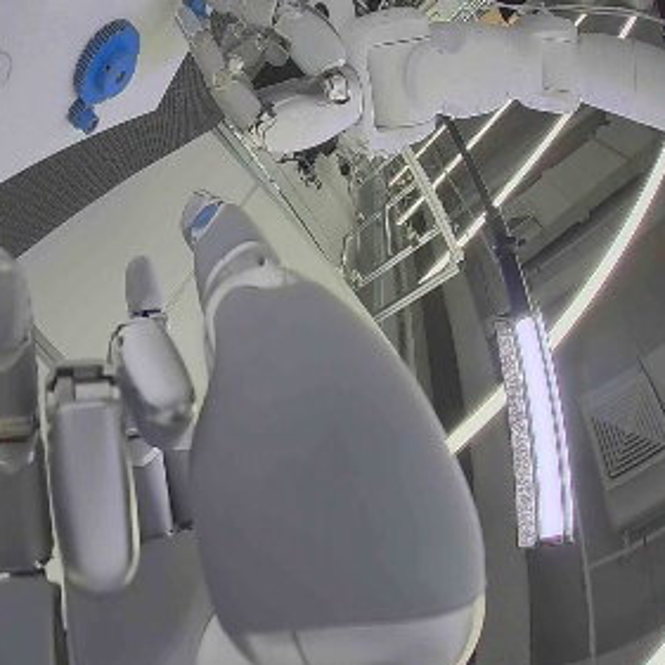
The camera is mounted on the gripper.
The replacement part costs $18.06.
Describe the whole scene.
A large grey robotic hand fills the foreground, with another light-coloured robot hand and arm at the top. A blue toothed part rests on a white surface at the upper left. On the right, the view opens onto a dark ceiling with bright strip lights and a square vent.
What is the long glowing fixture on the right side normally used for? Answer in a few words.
Lighting the room
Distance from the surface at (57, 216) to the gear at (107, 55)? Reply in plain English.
It comes to 20.6 cm.
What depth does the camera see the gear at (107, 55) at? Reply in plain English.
Estimated at 15.5 cm.
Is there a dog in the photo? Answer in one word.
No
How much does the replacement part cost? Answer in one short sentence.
The replacement part costs $18.06.
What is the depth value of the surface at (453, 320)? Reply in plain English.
That's 261.6 cm.
